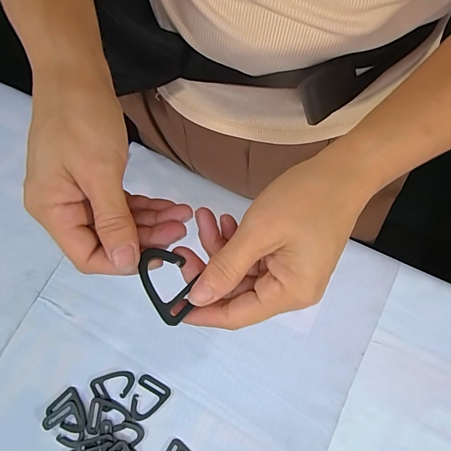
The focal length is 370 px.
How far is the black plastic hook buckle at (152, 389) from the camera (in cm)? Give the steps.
Edge pixels: (159, 380), (135, 419)
True size ≈ 4.8 cm
Size in the image = √((159 − 135)² + (419 − 380)²) = 46 px
Depth = focal length × true size ÷ size in the image = 370 × 4.8 ÷ 46 = 38.6 cm
